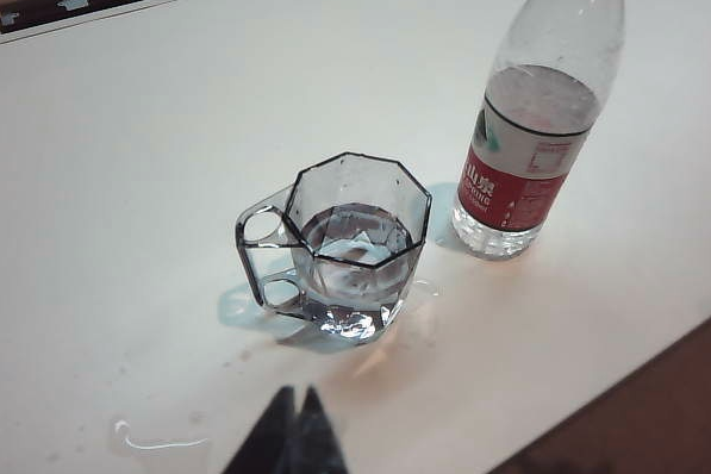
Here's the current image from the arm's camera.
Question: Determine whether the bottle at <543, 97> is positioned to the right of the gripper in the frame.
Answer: yes

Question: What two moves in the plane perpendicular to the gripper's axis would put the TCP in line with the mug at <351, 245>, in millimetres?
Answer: It's 8mm to the right and 129mm down in the gripper's frame.

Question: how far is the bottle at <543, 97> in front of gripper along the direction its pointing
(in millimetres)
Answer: About 222mm, forward only.

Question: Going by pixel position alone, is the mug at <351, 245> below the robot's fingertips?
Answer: No.

